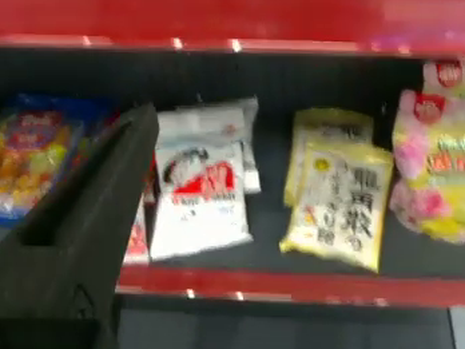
### Let's figure out how wide the white snack bag at (x=201, y=214) is. Roughly is fine.
The true width of the white snack bag at (x=201, y=214) is 121 millimetres.

### Depth to the white snack bag at (x=201, y=214), please. Roughly is fine.
From the look of it, the white snack bag at (x=201, y=214) is 619 millimetres from the camera.

